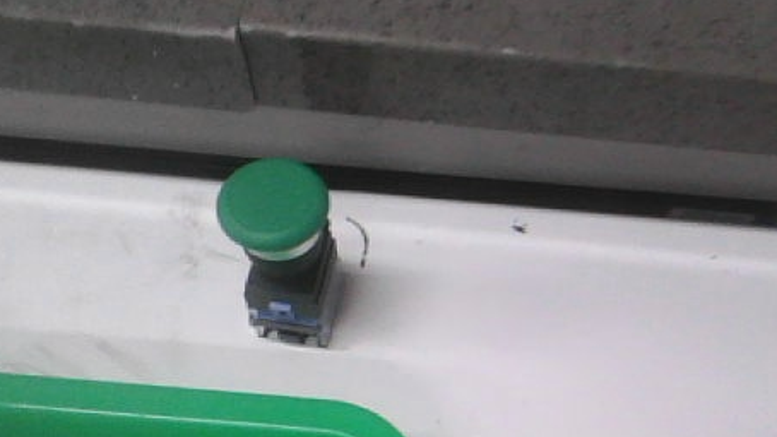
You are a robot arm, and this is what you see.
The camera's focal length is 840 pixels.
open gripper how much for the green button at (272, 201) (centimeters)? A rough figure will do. 4 centimetres.
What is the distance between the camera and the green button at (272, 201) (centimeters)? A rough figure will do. 28 centimetres.
